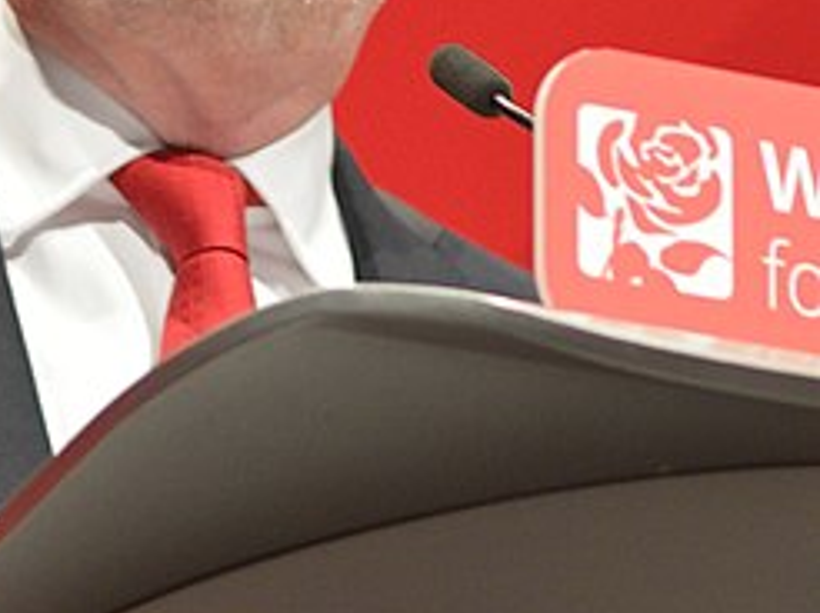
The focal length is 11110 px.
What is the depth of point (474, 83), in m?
3.41
